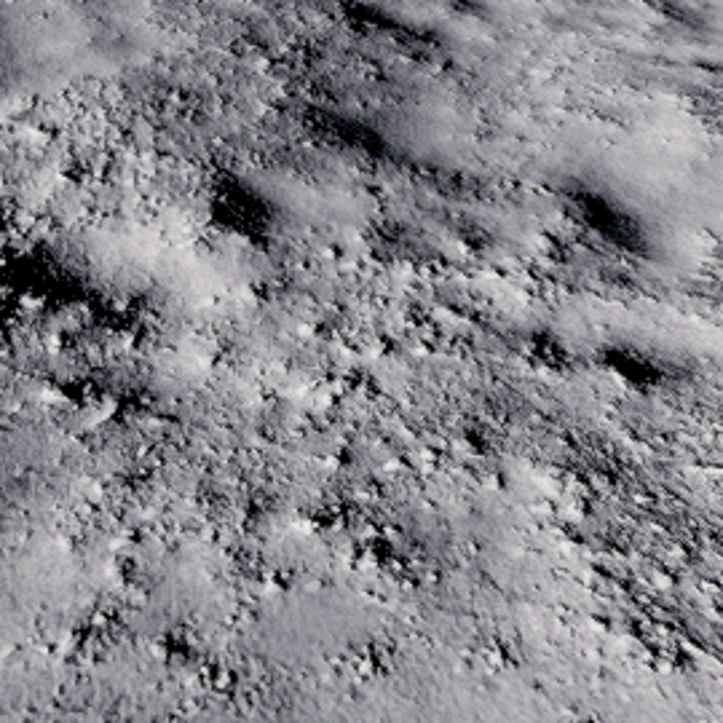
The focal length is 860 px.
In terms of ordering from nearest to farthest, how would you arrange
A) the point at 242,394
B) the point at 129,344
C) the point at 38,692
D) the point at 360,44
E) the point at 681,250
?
the point at 38,692 → the point at 242,394 → the point at 129,344 → the point at 681,250 → the point at 360,44

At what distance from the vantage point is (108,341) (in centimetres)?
400

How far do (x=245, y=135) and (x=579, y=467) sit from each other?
335 centimetres

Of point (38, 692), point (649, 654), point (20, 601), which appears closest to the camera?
point (649, 654)

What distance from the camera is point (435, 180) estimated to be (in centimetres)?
520

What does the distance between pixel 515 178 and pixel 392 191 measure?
2.48 ft

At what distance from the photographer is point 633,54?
272 inches

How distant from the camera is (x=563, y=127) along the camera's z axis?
5.77 meters

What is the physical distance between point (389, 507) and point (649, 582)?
93 cm

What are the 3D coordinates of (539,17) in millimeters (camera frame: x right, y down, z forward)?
(1652, -3070, 7802)

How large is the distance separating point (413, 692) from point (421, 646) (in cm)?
16

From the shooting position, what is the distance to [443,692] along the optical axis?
2.32 meters

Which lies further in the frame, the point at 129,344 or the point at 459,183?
the point at 459,183

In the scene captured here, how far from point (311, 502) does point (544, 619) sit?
0.96 meters

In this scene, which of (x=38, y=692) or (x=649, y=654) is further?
(x=38, y=692)

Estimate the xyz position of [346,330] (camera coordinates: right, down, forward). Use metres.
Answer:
(-0.04, -0.13, 3.99)

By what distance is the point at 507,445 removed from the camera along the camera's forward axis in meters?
3.22

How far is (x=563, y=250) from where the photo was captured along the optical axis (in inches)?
174

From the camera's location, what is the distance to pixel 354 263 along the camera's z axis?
445 centimetres

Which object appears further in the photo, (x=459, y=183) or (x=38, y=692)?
(x=459, y=183)

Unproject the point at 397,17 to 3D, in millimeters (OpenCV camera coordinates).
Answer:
(371, -2847, 7476)

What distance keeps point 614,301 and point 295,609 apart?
2198mm

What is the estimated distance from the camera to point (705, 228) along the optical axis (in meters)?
4.47
